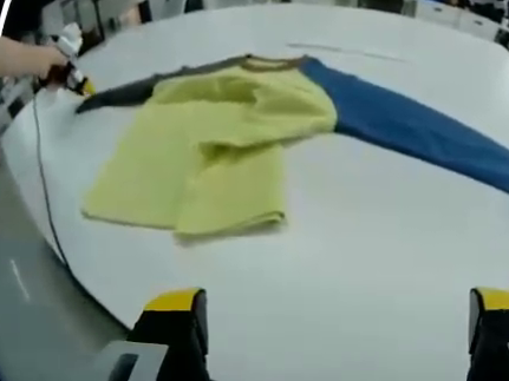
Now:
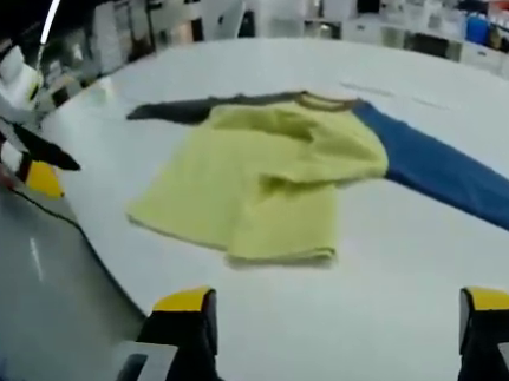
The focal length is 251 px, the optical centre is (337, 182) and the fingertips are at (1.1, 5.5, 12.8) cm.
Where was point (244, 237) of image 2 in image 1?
[189, 211]
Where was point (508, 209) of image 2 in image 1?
[471, 157]
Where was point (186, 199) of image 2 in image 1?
[133, 183]
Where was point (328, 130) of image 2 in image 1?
[272, 89]
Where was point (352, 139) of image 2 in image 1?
[298, 96]
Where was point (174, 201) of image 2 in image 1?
[122, 186]
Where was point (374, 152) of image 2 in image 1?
[322, 107]
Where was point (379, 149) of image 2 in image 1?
[327, 103]
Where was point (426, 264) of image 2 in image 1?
[386, 220]
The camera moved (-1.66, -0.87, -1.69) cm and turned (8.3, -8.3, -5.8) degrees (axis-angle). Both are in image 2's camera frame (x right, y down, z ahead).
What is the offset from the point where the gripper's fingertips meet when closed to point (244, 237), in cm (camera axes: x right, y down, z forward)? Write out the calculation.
Same point in image 1: (189, 211)
Lens distortion: too large to triangulate
Depth ≈ 23.1 cm
Right of the camera ≈ -9.1 cm
Down from the camera ≈ 5.4 cm
From the fingertips = (right, down, depth) - fingertips = (-9.1, 5.4, 23.1) - (1.1, 5.5, 12.8) = (-10.2, -0.1, 10.3) cm
Is that point where the fingertips would close? no
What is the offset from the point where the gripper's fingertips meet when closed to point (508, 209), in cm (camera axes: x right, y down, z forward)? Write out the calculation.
Same point in image 1: (471, 157)
Lens distortion: too large to triangulate
Depth ≈ 27.0 cm
Right of the camera ≈ 22.3 cm
Down from the camera ≈ 3.5 cm
From the fingertips = (right, down, depth) - fingertips = (22.3, 3.5, 27.0) - (1.1, 5.5, 12.8) = (21.2, -2.0, 14.2) cm
Is that point where the fingertips would close? no
